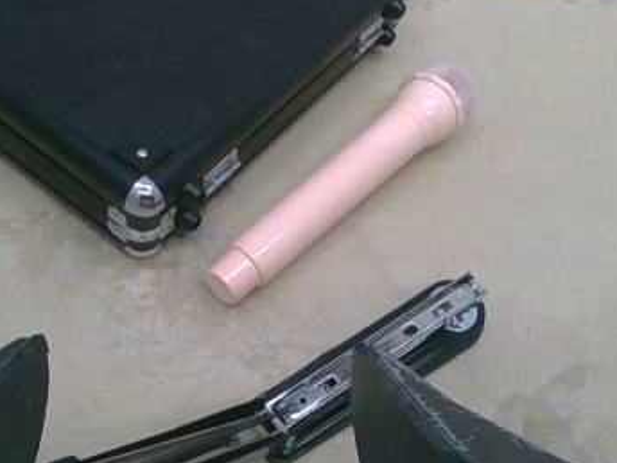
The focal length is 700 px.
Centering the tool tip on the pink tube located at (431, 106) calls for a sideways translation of 13.5 cm right.
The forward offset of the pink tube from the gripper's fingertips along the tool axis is 28.6 cm.
